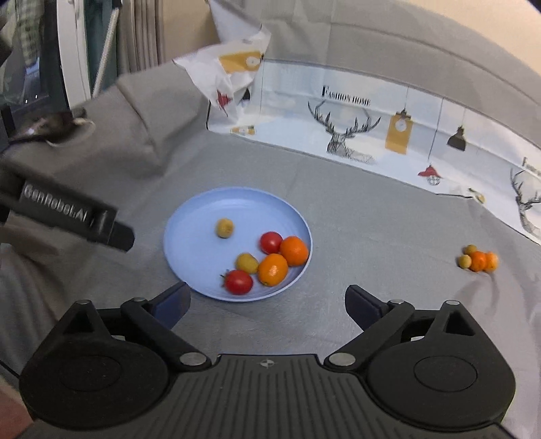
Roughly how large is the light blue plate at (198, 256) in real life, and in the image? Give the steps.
True size ≈ 19.2 cm
Edges: (164, 244), (312, 244)
Size in the image = 312 - 164 = 148 px
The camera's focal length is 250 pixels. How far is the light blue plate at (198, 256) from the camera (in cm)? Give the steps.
Distance from the camera = focal length · true size / size in the image = 250 · 19.2 / 148 = 32.4 cm
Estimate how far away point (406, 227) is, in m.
0.393
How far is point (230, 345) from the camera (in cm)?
24.6
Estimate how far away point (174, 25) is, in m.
0.727
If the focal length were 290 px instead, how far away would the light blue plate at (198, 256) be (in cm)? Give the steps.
Distance from the camera = focal length · true size / size in the image = 290 · 19.2 / 148 = 37.6 cm
